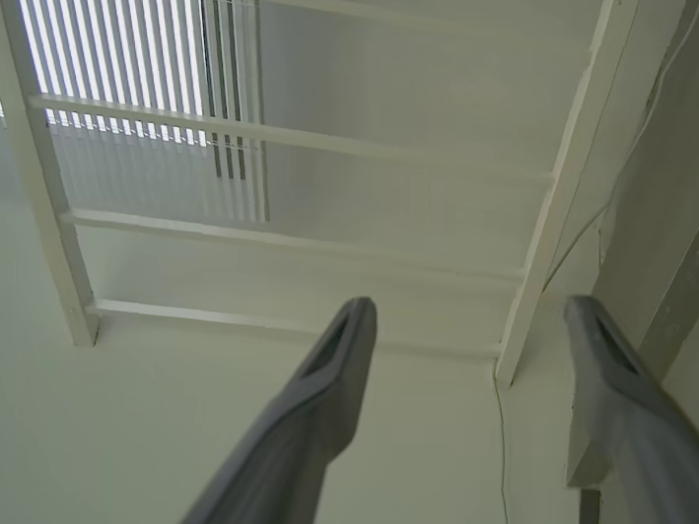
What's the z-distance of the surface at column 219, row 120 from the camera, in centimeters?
78.7 centimeters
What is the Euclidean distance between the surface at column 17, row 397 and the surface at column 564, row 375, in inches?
42.7 inches
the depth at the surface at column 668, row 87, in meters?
0.718 meters
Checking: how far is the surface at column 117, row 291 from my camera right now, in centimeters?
105.8 centimeters
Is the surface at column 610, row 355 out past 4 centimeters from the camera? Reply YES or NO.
YES
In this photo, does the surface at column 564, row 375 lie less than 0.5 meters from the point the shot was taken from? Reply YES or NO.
NO
